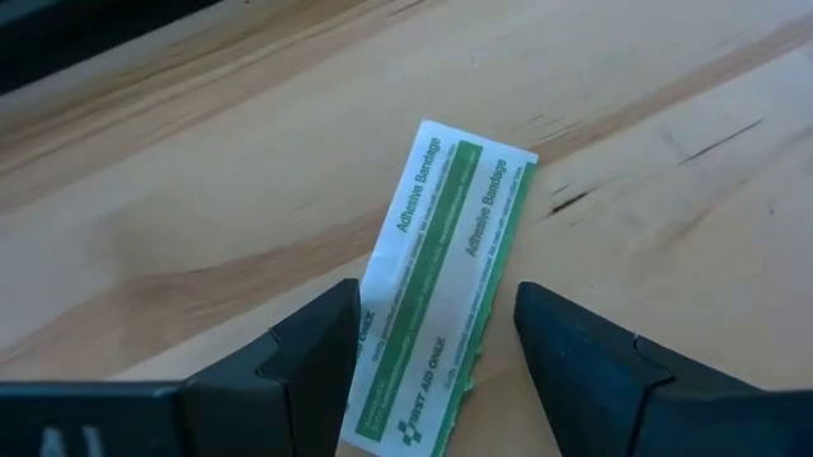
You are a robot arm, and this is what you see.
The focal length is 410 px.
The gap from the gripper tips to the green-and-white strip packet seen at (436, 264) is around 0.011 m.
